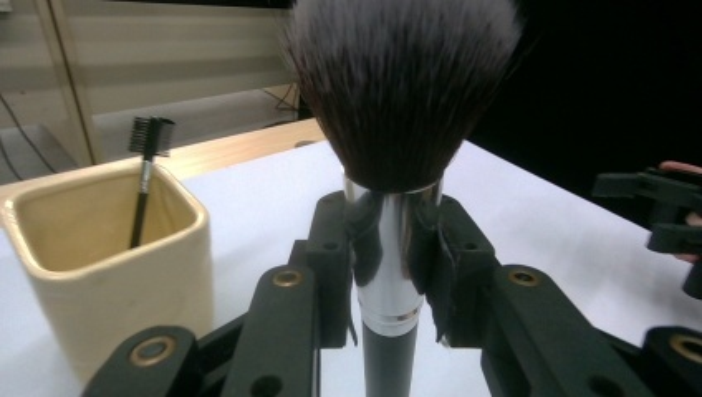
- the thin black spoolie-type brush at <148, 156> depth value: 22 cm.
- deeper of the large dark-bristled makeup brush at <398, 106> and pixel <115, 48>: Pixel <115, 48>.
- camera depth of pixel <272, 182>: 43 cm.
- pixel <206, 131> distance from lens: 173 cm.
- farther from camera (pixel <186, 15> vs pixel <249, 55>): Pixel <249, 55>.
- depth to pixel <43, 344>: 23 cm.
